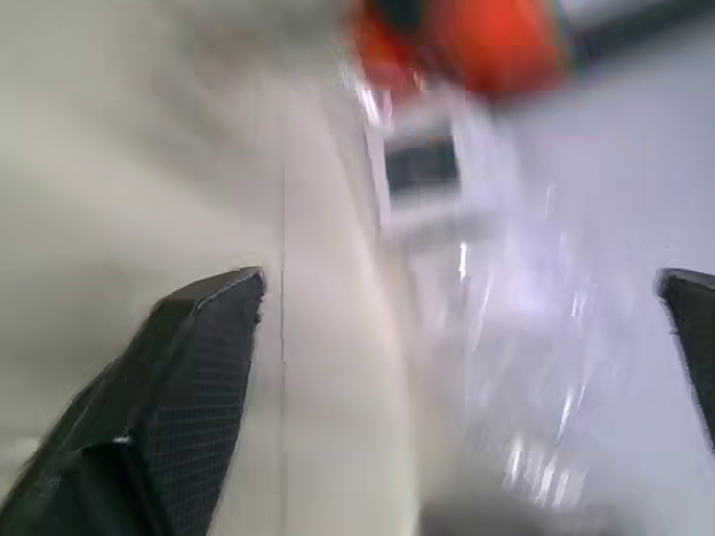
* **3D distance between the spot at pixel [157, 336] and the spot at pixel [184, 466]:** 1.6 cm
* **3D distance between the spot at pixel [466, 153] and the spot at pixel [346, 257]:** 11.1 cm
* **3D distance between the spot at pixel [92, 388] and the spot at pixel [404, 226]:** 30.9 cm
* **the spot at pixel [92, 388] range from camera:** 6.6 cm
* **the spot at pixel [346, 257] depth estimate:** 34.7 cm
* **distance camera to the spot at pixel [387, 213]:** 36.5 cm
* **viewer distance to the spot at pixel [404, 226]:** 36.6 cm
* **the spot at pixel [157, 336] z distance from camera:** 7.2 cm
